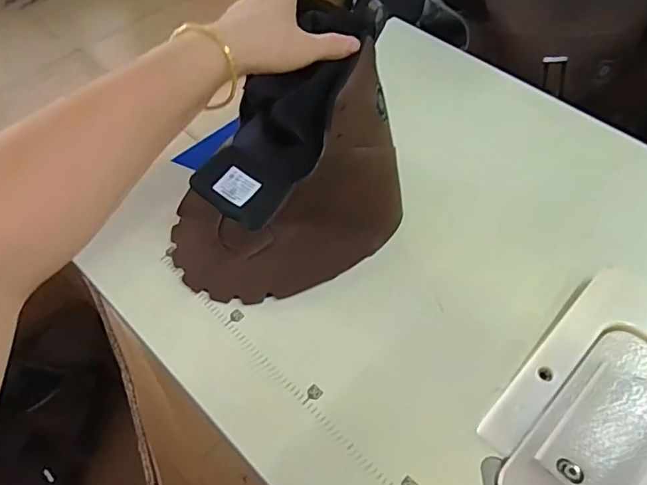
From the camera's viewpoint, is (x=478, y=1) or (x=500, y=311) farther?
(x=478, y=1)

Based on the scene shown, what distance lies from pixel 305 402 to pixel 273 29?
29.5 cm

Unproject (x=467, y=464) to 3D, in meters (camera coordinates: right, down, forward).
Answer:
(0.109, 0.169, 0.400)

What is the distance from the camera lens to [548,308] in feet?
1.545

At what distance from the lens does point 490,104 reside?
675 millimetres

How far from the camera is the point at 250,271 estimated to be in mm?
486

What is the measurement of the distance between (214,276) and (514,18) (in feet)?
1.764

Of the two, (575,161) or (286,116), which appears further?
(575,161)

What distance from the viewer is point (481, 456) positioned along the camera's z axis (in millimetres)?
402

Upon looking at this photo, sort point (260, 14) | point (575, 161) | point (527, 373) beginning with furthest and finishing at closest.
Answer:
point (575, 161)
point (527, 373)
point (260, 14)

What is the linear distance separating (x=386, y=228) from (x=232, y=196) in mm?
153

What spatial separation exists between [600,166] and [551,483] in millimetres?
381

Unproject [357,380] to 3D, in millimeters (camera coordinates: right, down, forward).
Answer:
(28, 115, 435)

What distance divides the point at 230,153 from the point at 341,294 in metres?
0.165

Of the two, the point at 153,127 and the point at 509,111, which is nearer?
the point at 153,127

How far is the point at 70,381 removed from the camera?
99.8cm

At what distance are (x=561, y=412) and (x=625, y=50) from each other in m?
0.507

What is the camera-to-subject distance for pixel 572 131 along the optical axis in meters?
0.631

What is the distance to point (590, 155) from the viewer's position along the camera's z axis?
62.2 centimetres

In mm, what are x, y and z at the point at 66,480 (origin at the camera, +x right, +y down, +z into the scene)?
(-496, 458, 983)

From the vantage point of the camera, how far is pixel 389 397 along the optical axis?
425 mm

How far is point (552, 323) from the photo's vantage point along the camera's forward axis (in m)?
0.456

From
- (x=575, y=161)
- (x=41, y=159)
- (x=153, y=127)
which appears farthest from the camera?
(x=575, y=161)
